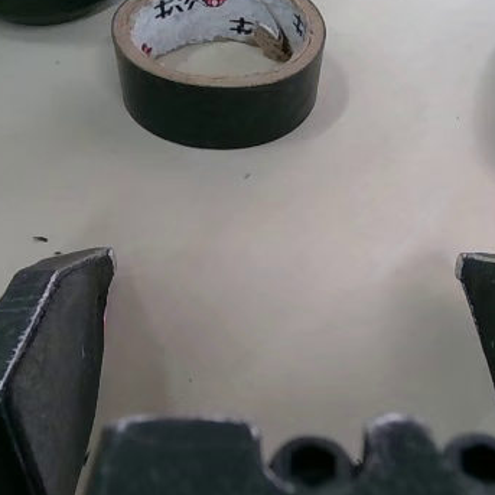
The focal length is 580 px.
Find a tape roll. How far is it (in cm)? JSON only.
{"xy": [230, 111], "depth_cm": 12.5}
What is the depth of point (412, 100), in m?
0.146
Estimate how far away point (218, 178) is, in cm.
12.7
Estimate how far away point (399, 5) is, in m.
0.174
